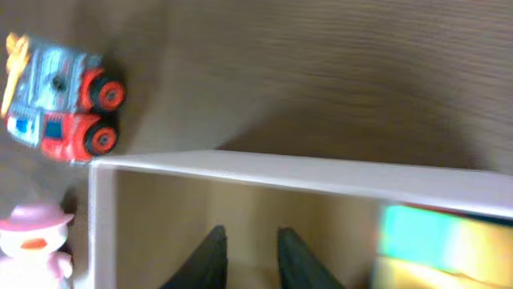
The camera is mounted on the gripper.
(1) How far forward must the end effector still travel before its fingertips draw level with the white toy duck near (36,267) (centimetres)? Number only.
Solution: 12.0
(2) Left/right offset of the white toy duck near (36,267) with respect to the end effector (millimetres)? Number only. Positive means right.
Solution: -230
